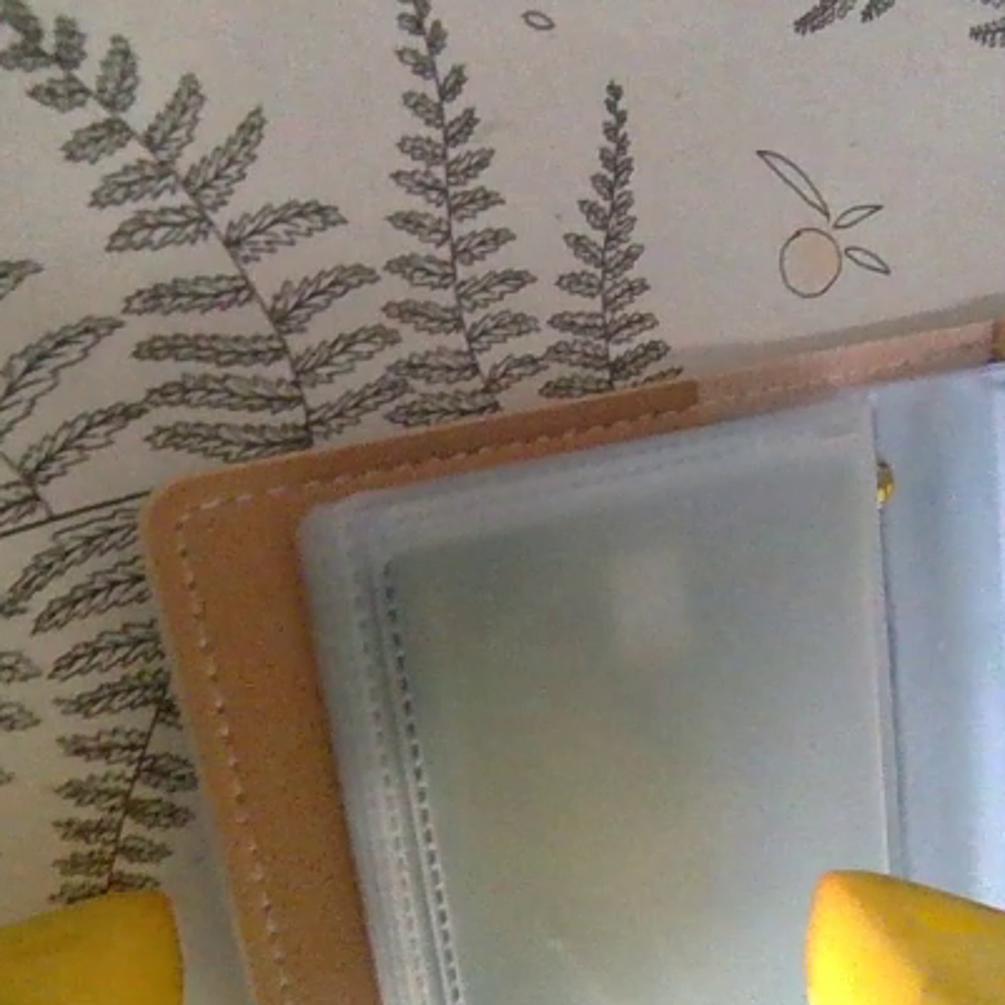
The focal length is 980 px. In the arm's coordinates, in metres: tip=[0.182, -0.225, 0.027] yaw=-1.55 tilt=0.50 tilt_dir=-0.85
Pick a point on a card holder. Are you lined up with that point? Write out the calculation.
Card holder: at (652, 682)
Spot straight below the gripper: (487, 923)
Offset right in the picture ≈ 0.018 m
Offset up in the picture ≈ 0.023 m
Picture right, in the arm's axes = (cos(yaw), sin(yaw)) = (cos(-1.55), sin(-1.55)) = (0.021, -1.000)
Picture up, in the arm's axes = (-sin(yaw), cos(yaw)) = (1.000, 0.021)
Move = offset right · picture right + offset up · picture up = 0.018 · (0.021, -1.000) + 0.023 · (1.000, 0.021) = (0.023, -0.018) m
Target = tip + move = (0.182, -0.225) + (0.023, -0.018) = (0.205, -0.243) m
Length of the move = √(0.023² + (-0.018)²) = 0.029 m
Lined up (within 0.02 m)? 0.029 ≥ 0.02, so no
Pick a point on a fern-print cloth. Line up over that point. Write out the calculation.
Fern-print cloth: at (28, 244)
Spot straight below the gripper: (487, 923)
Offset right in the picture ≈ -0.037 m
Offset up in the picture ≈ 0.065 m
Picture right, in the arm's axes = (cos(yaw), sin(yaw)) = (cos(-1.55), sin(-1.55)) = (0.021, -1.000)
Picture up, in the arm's axes = (-sin(yaw), cos(yaw)) = (1.000, 0.021)
Move = offset right · picture right + offset up · picture up = -0.037 · (0.021, -1.000) + 0.065 · (1.000, 0.021) = (0.064, 0.038) m
Target = tip + move = (0.182, -0.225) + (0.064, 0.038) = (0.246, -0.187) m
Length of the move = √(0.064² + 0.038²) = 0.074 m
Already lined up (within 0.02 m)? 0.074 ≥ 0.02, so no
